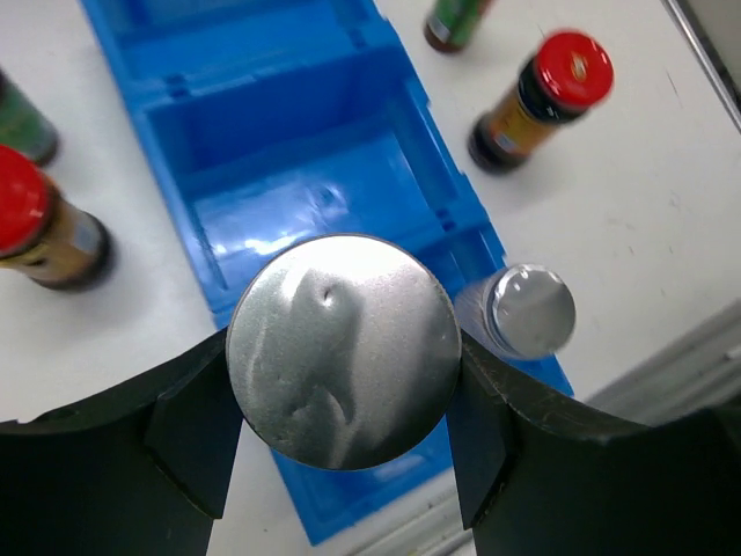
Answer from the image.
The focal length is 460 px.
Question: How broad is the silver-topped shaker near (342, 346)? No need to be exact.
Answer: 2 inches

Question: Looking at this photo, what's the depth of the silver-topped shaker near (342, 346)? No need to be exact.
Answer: 4 inches

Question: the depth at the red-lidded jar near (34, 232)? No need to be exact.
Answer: 10 inches

